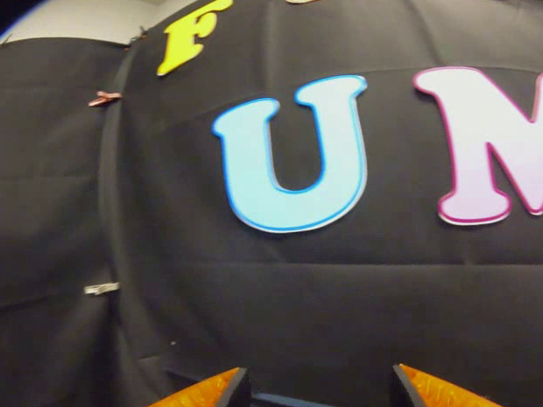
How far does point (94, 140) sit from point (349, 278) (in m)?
0.988

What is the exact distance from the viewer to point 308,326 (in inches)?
19.80

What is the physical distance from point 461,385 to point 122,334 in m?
0.996

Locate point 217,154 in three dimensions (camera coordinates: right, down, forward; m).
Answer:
(-0.125, -0.131, 0.645)

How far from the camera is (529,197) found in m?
0.309

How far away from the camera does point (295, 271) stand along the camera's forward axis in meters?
0.525

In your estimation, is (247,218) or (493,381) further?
(247,218)

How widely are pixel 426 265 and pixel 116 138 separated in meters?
1.045

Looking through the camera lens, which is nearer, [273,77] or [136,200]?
[273,77]

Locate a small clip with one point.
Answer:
[105, 98]

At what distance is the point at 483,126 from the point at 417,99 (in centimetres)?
12.2

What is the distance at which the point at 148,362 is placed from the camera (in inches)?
30.09

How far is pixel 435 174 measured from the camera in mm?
399

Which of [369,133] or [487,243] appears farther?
[369,133]

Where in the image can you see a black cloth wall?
[313, 299]

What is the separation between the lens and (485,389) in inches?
11.53

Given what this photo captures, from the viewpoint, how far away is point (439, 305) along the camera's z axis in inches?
14.77

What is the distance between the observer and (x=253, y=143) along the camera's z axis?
59.2 cm

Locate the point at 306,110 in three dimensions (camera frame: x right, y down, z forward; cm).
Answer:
(6.0, -20.9, 53.1)
